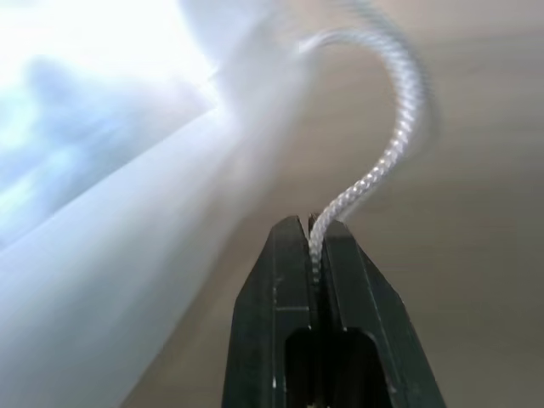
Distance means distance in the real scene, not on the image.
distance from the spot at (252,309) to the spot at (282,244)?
0.017m
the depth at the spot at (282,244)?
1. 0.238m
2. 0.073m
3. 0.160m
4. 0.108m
2.
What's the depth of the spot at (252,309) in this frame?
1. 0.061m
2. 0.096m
1.
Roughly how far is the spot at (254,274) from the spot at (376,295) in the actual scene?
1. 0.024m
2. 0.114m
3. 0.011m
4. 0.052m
1.
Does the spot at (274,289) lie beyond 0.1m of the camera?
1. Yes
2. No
2.
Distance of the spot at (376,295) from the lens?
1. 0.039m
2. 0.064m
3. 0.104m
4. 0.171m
2.
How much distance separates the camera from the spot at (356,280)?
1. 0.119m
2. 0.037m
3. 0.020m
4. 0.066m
4.
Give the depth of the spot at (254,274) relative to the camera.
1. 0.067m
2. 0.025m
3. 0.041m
1.
